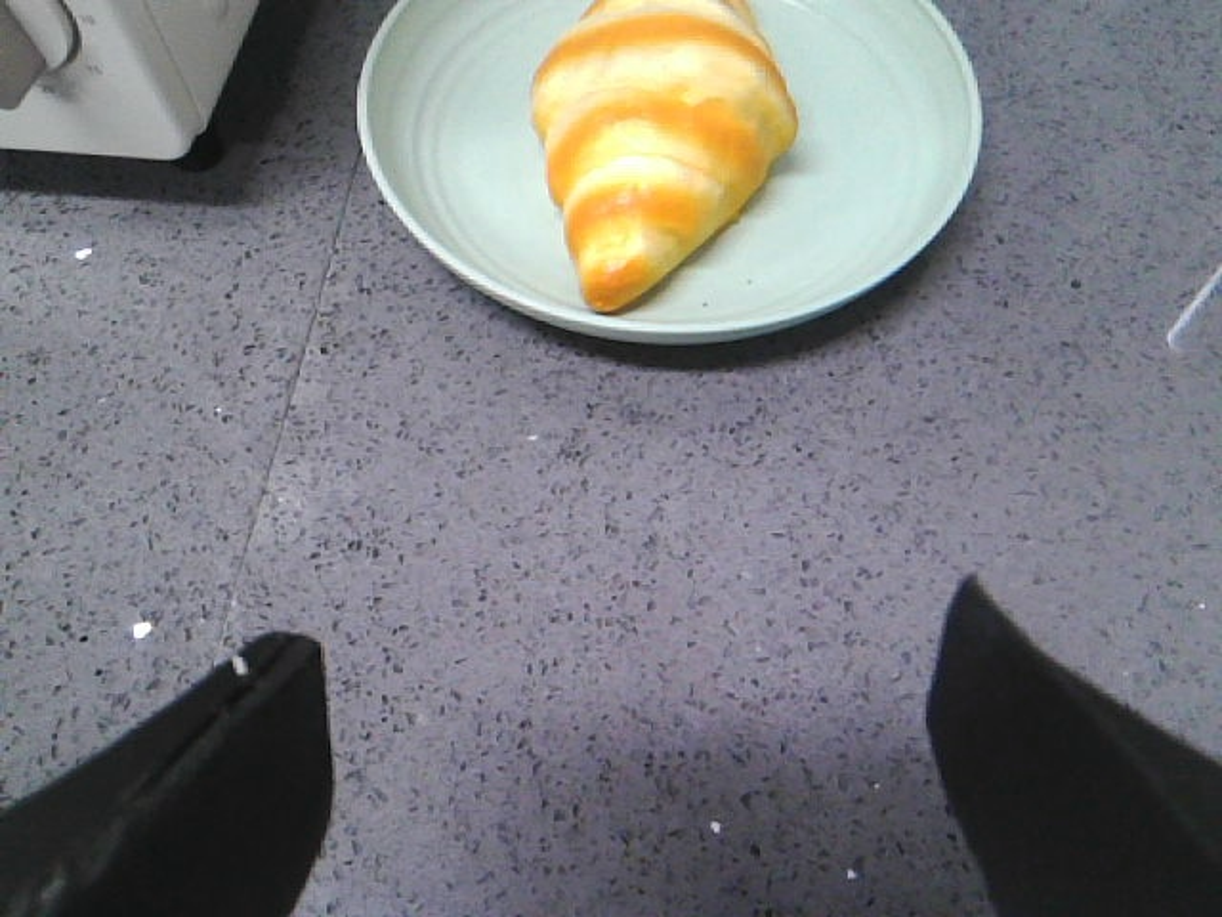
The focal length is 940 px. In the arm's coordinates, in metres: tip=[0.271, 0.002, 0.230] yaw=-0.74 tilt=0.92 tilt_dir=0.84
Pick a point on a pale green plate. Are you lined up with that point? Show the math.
Pale green plate: at (869, 182)
Where the gripper would land if lowered vertically: (636, 851)
Gap right in the picture ≈ 0.081 m
Gap up in the picture ≈ 0.199 m
Picture right, in the arm's axes = (cos(yaw), sin(yaw)) = (cos(-0.74), sin(-0.74)) = (0.738, -0.674)
Picture up, in the arm's axes = (-sin(yaw), cos(yaw)) = (0.674, 0.738)
Move = gap right * picture right + gap up * picture up = 0.081 * (0.738, -0.674) + 0.199 * (0.674, 0.738) = (0.194, 0.092) m
Target = tip + move = (0.271, 0.002) + (0.194, 0.092) = (0.465, 0.094) m
Distance to move = sqrt(0.194^2 + 0.092^2) = 0.215 m
Lined up (within 0.02 m)? 0.215 >= 0.02, so no
